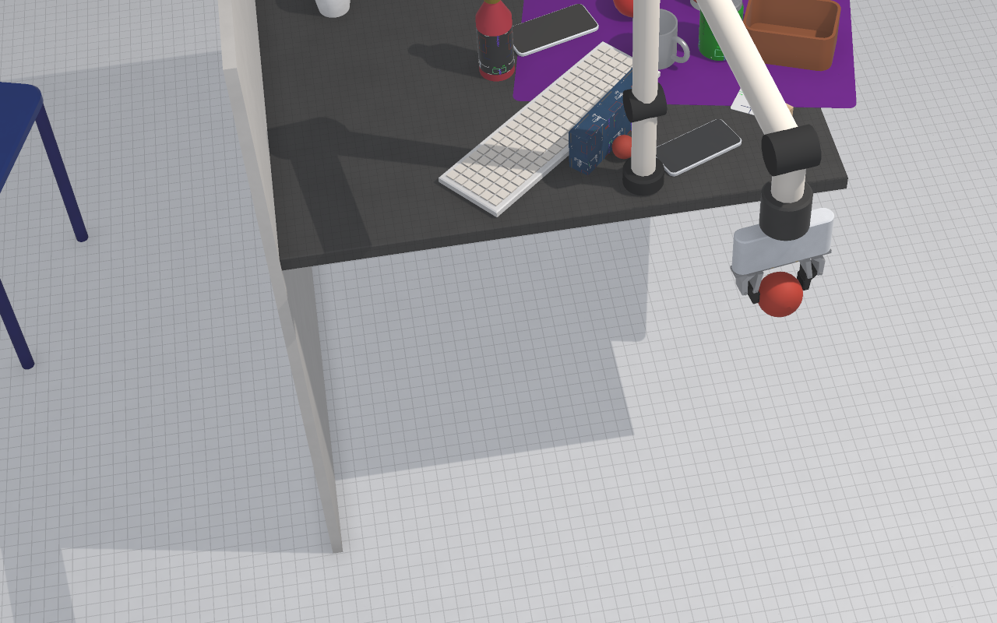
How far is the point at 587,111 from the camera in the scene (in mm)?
3014

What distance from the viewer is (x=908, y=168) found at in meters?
4.11

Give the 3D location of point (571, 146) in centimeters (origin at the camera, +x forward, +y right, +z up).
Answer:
(290.9, 12.1, 27.4)

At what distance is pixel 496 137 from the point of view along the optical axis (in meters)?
2.98

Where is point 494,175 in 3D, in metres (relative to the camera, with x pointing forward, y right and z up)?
(2.923, -0.007, 0.226)

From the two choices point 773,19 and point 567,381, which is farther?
point 567,381

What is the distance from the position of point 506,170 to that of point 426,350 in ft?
3.19

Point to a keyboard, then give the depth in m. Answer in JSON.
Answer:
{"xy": [535, 134], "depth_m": 2.981}

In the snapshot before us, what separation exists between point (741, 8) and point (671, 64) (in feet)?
0.52

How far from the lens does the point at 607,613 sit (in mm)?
3388

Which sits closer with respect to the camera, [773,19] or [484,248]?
[773,19]

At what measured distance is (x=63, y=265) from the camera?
13.270 feet

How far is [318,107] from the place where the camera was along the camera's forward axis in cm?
307.7

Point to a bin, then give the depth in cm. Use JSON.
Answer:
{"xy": [794, 32], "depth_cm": 313.5}

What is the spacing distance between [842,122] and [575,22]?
4.109ft

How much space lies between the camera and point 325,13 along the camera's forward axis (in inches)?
126.97

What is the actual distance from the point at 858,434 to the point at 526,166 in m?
1.10

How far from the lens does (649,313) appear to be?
3865 mm

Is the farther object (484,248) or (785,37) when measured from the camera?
(484,248)
